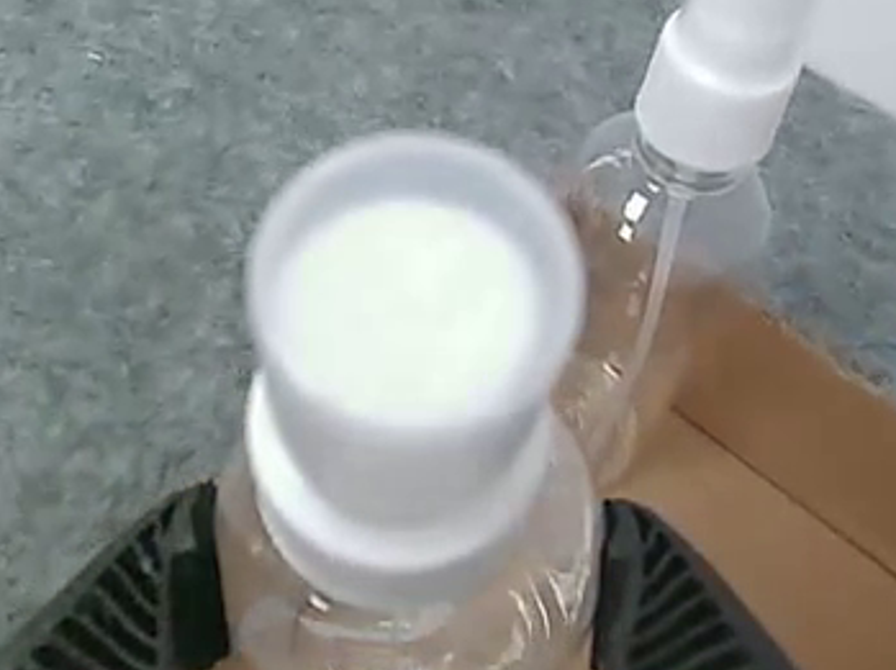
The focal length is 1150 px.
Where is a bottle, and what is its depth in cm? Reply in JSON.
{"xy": [663, 191], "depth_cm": 19.4}
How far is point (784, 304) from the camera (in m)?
0.315
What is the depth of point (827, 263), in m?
0.324
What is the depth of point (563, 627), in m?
0.122
